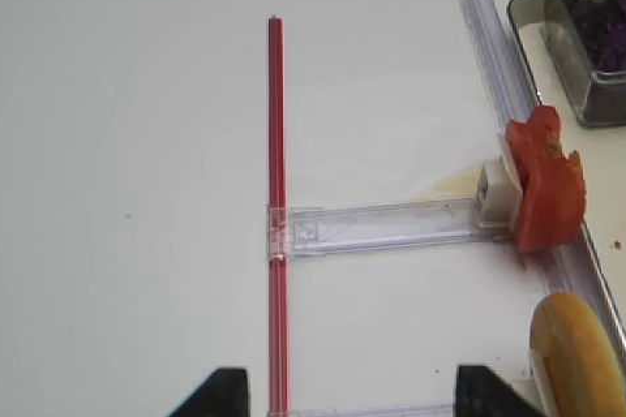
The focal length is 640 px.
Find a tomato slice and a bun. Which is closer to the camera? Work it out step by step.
Tomato slice: at (551, 213), depth: about 35.1 cm
Bun: at (569, 339), depth: about 26.7 cm
Comparison: 26.7 < 35.1
Closer: bun
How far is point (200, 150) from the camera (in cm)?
45.9
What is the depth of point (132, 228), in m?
0.421
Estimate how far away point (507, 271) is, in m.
0.389
